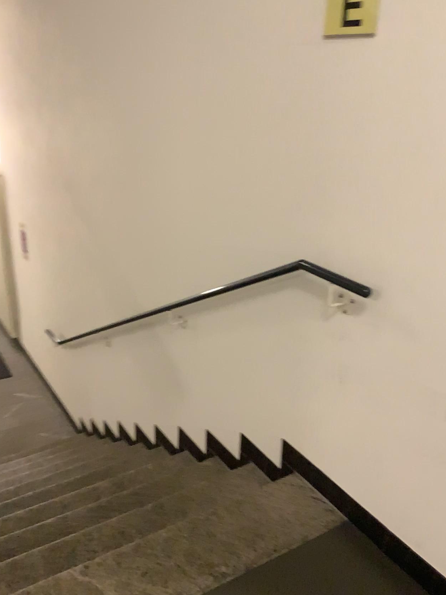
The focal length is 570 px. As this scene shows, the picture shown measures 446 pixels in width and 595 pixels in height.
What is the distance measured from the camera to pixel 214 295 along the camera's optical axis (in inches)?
98.3

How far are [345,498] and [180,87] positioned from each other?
1.87 m

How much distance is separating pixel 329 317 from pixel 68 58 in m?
2.69

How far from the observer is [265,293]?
2.27 metres

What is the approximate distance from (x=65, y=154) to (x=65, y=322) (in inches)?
52.5

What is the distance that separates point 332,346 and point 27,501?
184cm

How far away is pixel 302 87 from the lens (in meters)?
1.88

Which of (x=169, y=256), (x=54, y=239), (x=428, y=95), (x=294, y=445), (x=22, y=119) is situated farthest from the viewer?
(x=22, y=119)

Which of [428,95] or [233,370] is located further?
[233,370]

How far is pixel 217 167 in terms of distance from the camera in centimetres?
242

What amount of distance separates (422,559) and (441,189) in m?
1.13

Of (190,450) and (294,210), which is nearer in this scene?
(294,210)

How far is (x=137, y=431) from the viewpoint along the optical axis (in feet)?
12.2

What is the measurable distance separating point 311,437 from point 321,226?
2.68 feet

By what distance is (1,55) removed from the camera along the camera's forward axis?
4631mm

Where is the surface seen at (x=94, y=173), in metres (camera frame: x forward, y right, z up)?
(3.69, -0.83, 0.81)

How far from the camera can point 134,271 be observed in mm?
3392

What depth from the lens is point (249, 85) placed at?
213 cm

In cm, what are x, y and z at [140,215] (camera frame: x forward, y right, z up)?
(317, -46, 46)

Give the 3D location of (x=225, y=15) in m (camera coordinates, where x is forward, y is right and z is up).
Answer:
(2.15, 0.01, 1.07)

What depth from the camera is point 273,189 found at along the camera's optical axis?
83.2 inches

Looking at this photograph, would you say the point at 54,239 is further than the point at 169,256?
Yes

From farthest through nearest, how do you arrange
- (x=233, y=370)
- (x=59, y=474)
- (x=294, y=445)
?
(x=59, y=474) > (x=233, y=370) > (x=294, y=445)
